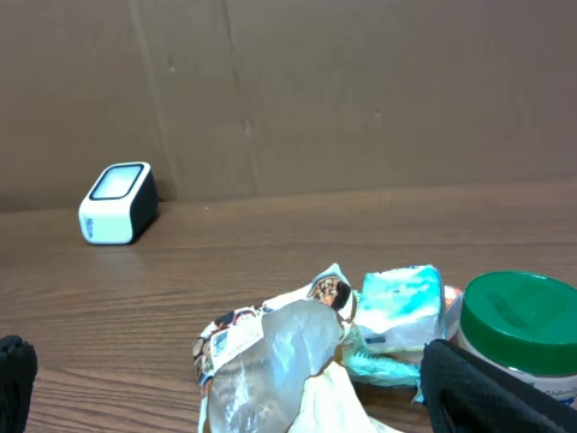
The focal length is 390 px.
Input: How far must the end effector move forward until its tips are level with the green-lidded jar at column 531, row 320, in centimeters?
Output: About 10 centimeters.
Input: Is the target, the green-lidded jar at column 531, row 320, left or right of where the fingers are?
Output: Right.
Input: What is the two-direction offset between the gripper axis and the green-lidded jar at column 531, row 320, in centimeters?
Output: Right 16 centimeters, then down 7 centimeters.
